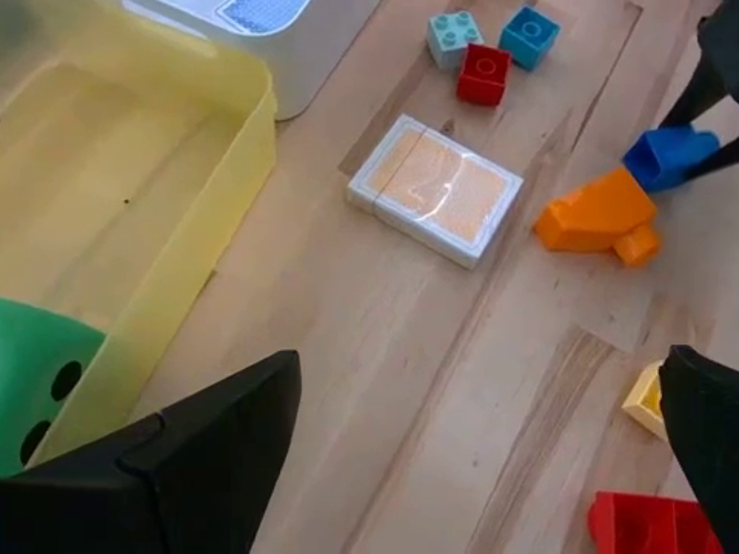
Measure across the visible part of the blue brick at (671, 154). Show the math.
Actual size ≈ 3.5 cm
Edge pixels: (648, 131), (686, 169)
Size in pixels = sqrt((686 - 648)^2 + (169 - 131)^2) = 54 px
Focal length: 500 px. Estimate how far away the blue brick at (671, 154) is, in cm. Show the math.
Depth = focal length * actual size / size in pixels = 500 * 3.5 / 54 = 32.4 cm
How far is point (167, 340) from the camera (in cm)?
27.1
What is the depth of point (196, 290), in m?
0.281
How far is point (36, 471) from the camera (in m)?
0.058
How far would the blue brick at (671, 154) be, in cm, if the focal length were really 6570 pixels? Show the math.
Depth = focal length * actual size / size in pixels = 6570 * 3.5 / 54 = 425.8 cm
